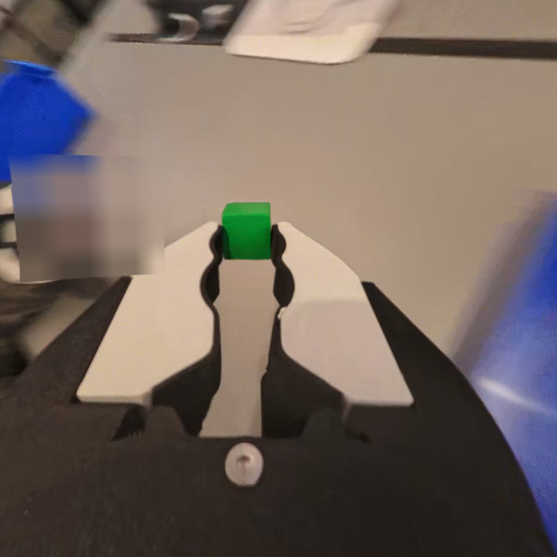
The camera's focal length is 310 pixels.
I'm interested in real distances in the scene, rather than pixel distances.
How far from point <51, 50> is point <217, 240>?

Between point <217, 240> and point <51, 50>, the distance is 378.6 centimetres.

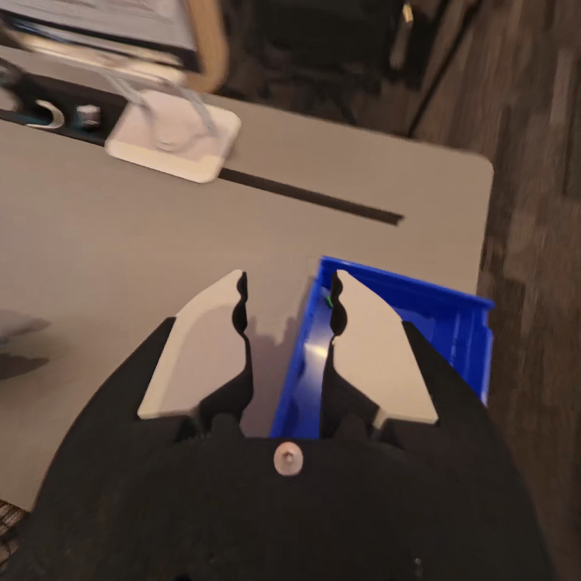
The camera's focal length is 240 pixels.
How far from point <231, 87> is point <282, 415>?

Between point <282, 415> and point <231, 87>, the distance is 174.4 centimetres.

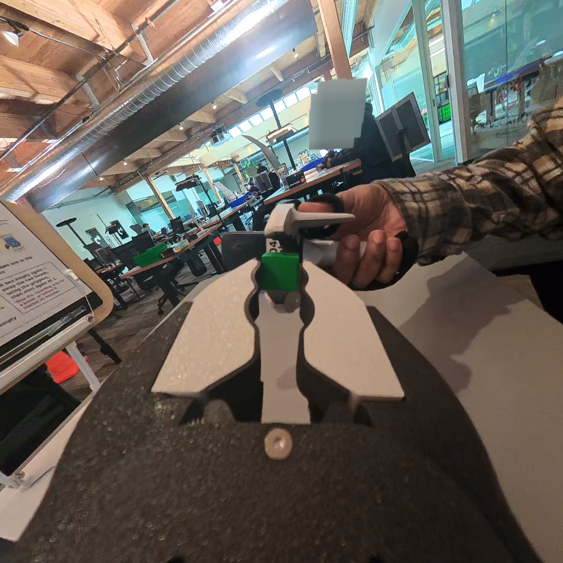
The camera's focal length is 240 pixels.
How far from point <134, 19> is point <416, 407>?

Between point <416, 407> and point <134, 19>, the distance is 500.5 centimetres.

